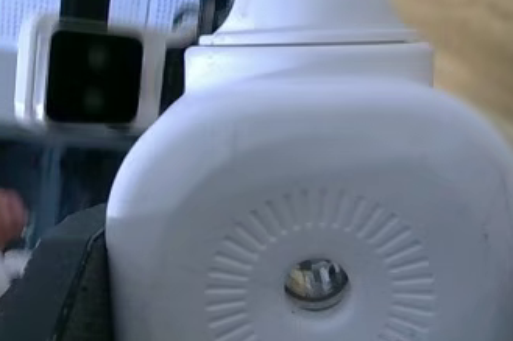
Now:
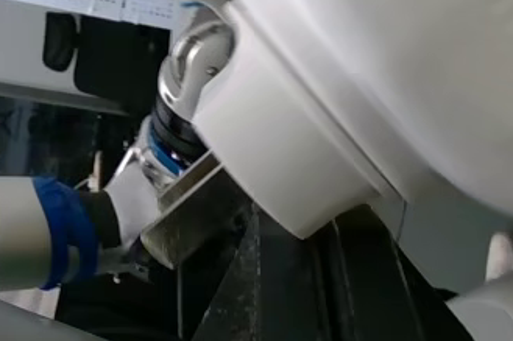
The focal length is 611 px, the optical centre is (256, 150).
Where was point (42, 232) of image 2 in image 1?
hidden
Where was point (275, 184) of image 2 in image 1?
moved
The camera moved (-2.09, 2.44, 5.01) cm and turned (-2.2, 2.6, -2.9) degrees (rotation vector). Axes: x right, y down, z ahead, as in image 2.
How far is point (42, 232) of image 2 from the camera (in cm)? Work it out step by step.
In image 1: hidden, so can't triangulate
Depth ≈ 32.2 cm
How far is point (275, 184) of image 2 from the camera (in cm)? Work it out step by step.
In image 1: it moved, so can't triangulate
Depth ≈ 7.0 cm
